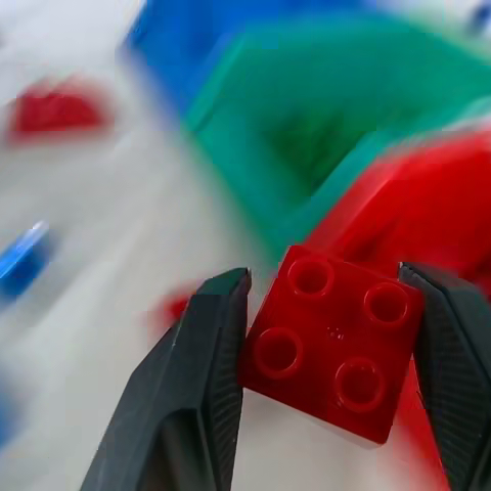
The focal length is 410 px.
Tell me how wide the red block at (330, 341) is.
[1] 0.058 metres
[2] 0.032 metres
2

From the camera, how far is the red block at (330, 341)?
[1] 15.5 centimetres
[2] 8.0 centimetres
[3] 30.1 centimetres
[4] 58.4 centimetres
2

